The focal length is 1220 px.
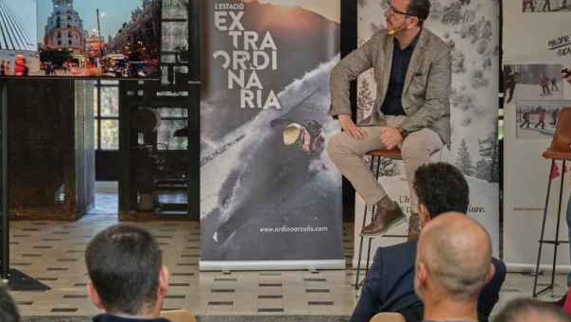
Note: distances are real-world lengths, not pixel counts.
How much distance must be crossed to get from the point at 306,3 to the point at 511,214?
1838 millimetres

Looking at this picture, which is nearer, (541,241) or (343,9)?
(541,241)

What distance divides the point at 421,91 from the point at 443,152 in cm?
103

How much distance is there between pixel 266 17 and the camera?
7.62m

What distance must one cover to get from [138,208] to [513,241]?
409 centimetres

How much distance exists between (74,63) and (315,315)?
1.97 m

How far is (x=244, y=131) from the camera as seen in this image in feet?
25.1

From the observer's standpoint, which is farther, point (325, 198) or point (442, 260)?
point (325, 198)

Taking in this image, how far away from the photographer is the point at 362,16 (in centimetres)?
753

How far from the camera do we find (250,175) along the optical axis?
25.2 ft

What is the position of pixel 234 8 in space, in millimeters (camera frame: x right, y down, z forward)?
(-316, -947, 7590)

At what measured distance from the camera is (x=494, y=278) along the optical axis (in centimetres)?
401

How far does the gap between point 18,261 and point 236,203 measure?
1.68 metres

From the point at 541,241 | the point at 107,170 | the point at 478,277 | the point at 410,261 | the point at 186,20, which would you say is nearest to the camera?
the point at 478,277

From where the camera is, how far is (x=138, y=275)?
2.91 m

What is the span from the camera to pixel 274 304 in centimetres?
657

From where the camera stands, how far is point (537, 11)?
24.6 feet

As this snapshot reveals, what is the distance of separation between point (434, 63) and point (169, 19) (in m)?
4.51

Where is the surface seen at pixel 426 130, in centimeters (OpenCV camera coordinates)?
(76, -17, 658)

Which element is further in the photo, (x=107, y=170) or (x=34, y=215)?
(x=107, y=170)

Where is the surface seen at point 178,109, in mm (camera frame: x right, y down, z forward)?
(-945, -454, 10703)

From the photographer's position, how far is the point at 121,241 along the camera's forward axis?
2963 mm

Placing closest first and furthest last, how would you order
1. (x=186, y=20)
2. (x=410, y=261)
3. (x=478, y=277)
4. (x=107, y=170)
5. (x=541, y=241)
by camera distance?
(x=478, y=277)
(x=410, y=261)
(x=541, y=241)
(x=186, y=20)
(x=107, y=170)
